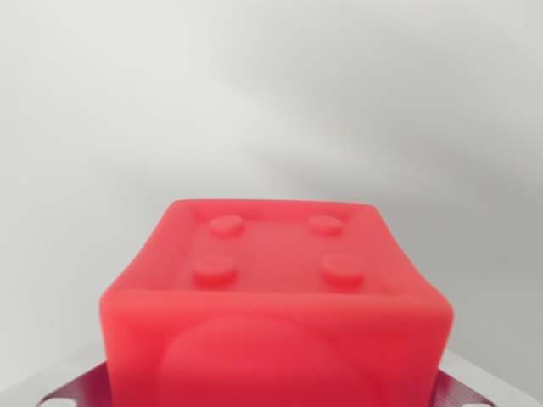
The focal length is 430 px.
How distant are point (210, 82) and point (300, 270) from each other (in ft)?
0.444

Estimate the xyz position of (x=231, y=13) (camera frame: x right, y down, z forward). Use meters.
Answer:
(-0.020, -0.081, 0.183)

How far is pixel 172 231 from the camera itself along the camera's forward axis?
0.295 feet

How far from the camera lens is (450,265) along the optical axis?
216 millimetres

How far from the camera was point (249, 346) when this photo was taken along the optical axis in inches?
2.72

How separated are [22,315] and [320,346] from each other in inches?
8.30

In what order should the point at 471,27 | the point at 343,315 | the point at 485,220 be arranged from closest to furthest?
the point at 343,315
the point at 471,27
the point at 485,220

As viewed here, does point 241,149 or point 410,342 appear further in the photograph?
point 241,149

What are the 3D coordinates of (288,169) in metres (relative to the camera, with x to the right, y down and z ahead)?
(0.005, -0.017, 0.202)

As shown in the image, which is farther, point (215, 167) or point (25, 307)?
point (25, 307)

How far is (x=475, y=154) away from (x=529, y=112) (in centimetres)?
2.9

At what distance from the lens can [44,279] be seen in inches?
8.60

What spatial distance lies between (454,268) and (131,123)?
17.0 centimetres

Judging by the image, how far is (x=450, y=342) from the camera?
0.229 metres

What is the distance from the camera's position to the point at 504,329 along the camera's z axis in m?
0.226

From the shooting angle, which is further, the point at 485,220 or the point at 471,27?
the point at 485,220

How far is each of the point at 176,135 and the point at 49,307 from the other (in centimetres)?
11.4

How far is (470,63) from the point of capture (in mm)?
188

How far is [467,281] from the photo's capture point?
0.715ft

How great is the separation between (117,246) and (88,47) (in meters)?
0.092

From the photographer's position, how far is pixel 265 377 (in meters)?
0.072

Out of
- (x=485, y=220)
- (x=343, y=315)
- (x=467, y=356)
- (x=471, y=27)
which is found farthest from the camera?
(x=467, y=356)

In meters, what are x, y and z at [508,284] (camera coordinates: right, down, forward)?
(0.116, 0.040, 0.218)
